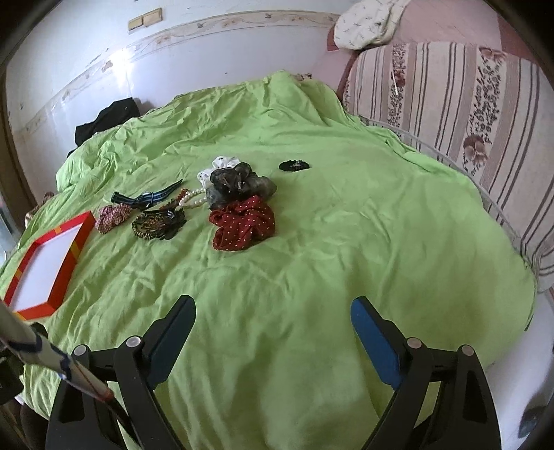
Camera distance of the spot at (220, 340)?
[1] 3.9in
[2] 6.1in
2
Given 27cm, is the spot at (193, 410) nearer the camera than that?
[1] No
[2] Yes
2
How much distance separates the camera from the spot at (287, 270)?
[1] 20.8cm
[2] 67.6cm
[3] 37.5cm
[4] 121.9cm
1
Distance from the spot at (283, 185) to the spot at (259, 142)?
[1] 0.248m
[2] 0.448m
1
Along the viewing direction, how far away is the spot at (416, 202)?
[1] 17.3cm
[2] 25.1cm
2
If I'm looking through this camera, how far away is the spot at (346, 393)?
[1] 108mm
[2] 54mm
1
